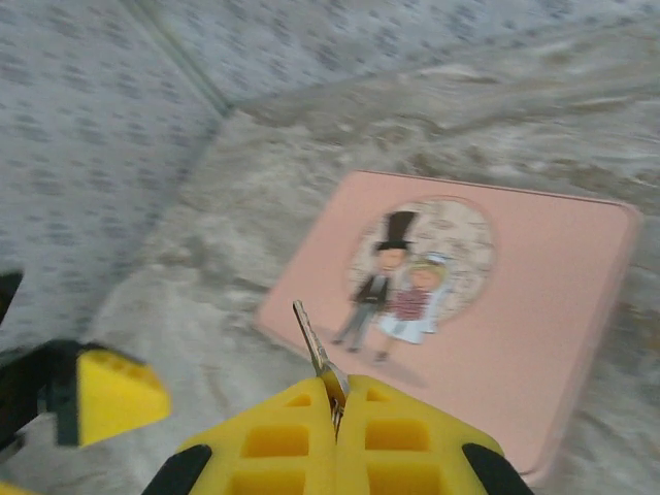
Input: How far is the spot at pixel column 91, row 244 from me, looking through this camera? Tell me briefly.
Output: Somewhere near 72.2 centimetres.
Input: So is the spot at pixel column 144, row 322 further from the camera than 30 centimetres, would you say? Yes or no?
Output: Yes
Input: quick q: the spot at pixel column 187, row 151 farther from cam than the spot at pixel column 291, row 242? Yes or no?
Output: Yes
Input: What's the depth to the spot at pixel column 536, row 363? Answer in a sentence.
Output: It's about 22.3 centimetres away.
Input: Camera-to-spot at pixel column 266, row 121 range? Answer in a sentence.
Output: The camera is 74.0 centimetres from the spot at pixel column 266, row 121.
Input: What is the direct line distance between the spot at pixel column 291, row 242 and the spot at pixel column 91, row 244? Tell me briefly.
Output: Just about 43.4 centimetres.
Input: Depth of the spot at pixel column 471, row 264 from the viewer? Tell me briefly.
Output: Maybe 27.7 centimetres.
